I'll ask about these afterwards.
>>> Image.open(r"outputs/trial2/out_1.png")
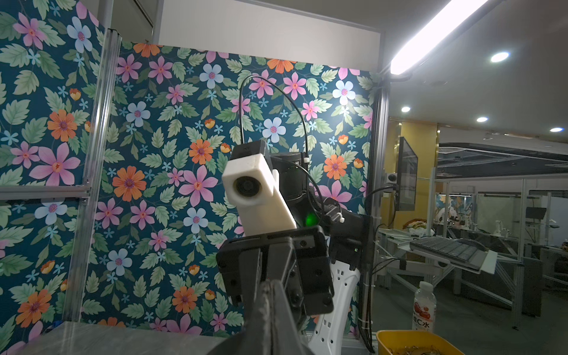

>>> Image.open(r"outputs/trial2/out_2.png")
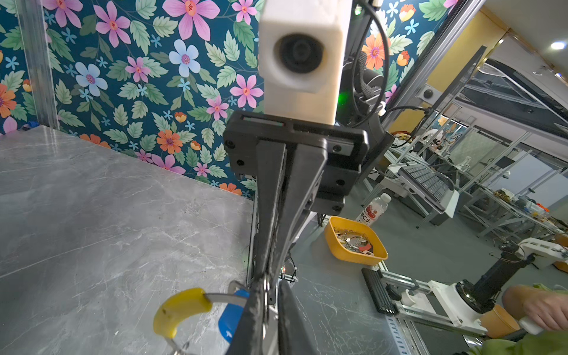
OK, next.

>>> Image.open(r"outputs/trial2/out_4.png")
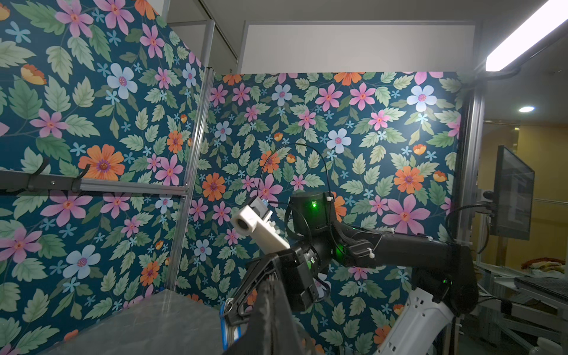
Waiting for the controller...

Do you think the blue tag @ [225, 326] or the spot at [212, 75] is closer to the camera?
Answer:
The blue tag @ [225, 326].
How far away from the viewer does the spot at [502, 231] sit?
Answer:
48.6 centimeters.
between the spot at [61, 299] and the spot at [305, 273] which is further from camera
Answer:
The spot at [61, 299].
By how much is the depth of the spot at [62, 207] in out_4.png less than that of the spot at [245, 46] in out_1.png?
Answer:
33.1 centimeters.
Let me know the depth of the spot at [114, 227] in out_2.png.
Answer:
48.5 centimeters.
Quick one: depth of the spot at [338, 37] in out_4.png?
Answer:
88.9 centimeters.
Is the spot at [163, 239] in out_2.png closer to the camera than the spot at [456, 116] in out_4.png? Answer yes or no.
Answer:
Yes.
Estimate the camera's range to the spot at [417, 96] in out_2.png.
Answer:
61.5 centimeters.
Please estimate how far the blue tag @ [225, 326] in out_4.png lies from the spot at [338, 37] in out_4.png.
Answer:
106.3 centimeters.
